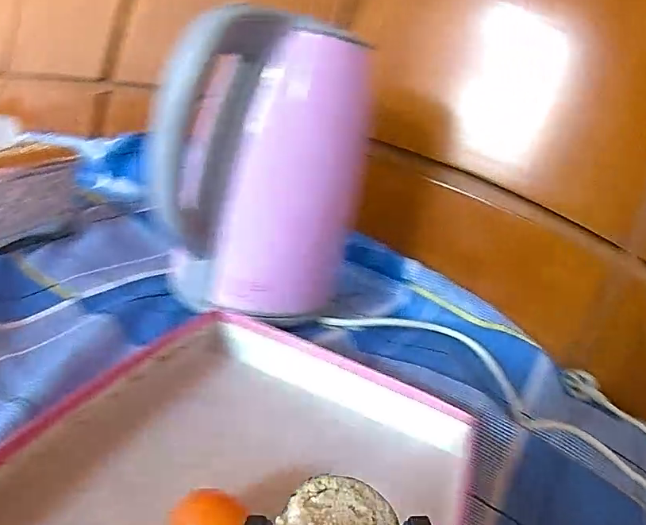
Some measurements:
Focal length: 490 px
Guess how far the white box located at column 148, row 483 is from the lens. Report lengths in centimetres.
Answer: 20.2 centimetres
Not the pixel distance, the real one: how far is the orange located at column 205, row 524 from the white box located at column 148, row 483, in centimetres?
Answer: 5.8 centimetres
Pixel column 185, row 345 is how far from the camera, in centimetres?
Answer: 29.8 centimetres
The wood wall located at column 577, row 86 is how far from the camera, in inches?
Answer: 17.5 inches
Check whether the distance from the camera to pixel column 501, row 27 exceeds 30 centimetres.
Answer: yes
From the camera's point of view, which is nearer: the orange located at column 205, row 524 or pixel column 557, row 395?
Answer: the orange located at column 205, row 524
